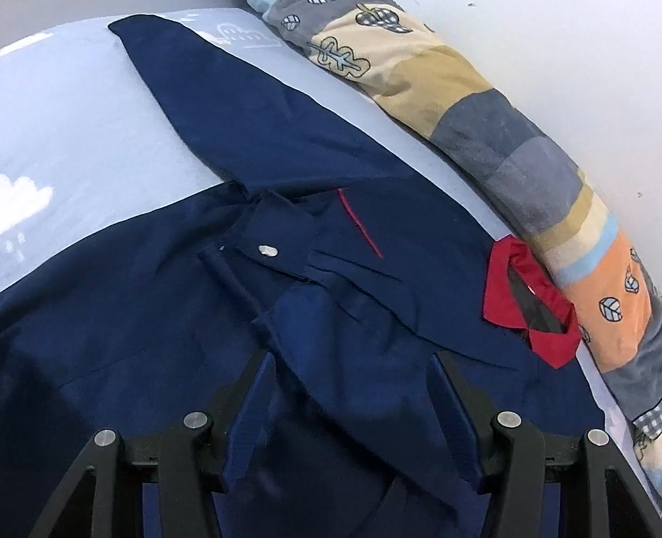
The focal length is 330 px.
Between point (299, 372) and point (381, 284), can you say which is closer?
point (299, 372)

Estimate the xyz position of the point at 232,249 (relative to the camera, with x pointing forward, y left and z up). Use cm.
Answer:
(22.0, 6.8, 1.3)

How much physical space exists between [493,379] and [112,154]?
0.392 metres

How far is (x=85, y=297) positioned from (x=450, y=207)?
0.398 meters

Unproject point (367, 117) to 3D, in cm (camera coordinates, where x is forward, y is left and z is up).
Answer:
(45.7, -5.4, 22.8)

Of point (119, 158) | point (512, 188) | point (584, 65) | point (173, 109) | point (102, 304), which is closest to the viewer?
point (102, 304)

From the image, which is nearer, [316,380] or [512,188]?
[316,380]

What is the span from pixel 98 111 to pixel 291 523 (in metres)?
0.382

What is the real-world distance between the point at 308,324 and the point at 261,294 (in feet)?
0.122

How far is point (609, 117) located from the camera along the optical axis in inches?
22.32

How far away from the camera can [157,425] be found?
0.484ft

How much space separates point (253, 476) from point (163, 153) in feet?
0.845

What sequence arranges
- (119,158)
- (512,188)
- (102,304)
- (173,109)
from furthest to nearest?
(512,188), (173,109), (119,158), (102,304)

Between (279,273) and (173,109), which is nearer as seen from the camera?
(279,273)

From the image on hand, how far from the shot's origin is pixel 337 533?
0.152 metres

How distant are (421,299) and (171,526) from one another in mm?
265

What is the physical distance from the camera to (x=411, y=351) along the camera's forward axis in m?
0.250

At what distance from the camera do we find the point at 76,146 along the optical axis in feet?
0.689

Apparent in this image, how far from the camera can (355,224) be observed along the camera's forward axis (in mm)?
290

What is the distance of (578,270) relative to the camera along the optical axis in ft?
1.274

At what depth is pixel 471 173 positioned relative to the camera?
17.99 inches

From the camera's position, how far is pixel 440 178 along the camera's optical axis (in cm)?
44.5

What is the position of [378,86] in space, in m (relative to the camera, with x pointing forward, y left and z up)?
(0.478, -0.075, 0.301)
